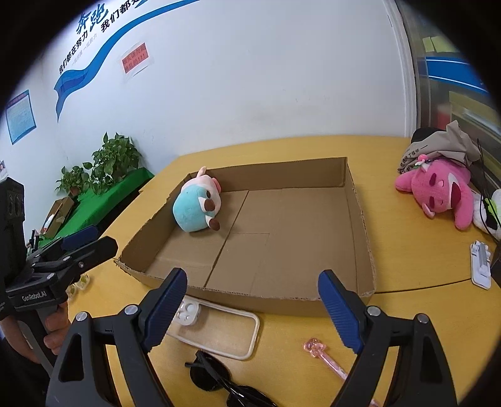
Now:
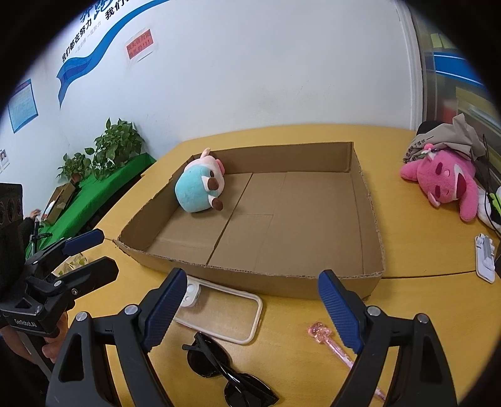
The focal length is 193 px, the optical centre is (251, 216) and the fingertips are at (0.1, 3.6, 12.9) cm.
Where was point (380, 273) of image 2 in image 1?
[371, 292]
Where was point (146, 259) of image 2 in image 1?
[147, 280]
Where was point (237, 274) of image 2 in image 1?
[234, 296]
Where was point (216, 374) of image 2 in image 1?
[218, 388]
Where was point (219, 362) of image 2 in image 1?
[220, 376]
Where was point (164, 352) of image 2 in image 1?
[167, 367]
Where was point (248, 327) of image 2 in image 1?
[247, 343]
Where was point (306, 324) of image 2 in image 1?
[301, 340]
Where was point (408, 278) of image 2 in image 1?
[402, 291]
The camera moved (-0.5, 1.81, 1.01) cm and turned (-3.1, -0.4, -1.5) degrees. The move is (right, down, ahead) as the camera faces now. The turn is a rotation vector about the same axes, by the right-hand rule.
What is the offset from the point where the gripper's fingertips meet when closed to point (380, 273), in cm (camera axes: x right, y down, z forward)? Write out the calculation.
Same point in image 1: (371, 292)
Lens distortion: too large to triangulate
Depth by eye ≈ 16.0 cm
Right of the camera ≈ 13.3 cm
Down from the camera ≈ 5.8 cm
From the fingertips = (right, down, depth) − fingertips = (13.3, 5.8, 16.0) − (0.1, 3.6, 12.9) = (13.2, 2.2, 3.1) cm
Between the fingers? no
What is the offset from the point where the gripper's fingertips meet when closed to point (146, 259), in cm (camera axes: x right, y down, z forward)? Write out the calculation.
Same point in image 1: (147, 280)
Lens distortion: too large to triangulate
Depth by eye ≈ 28.8 cm
Right of the camera ≈ -17.9 cm
Down from the camera ≈ 7.3 cm
From the fingertips = (right, down, depth) − fingertips = (-17.9, 7.3, 28.8) − (0.1, 3.6, 12.9) = (-18.0, 3.7, 15.9) cm
Between the fingers? no
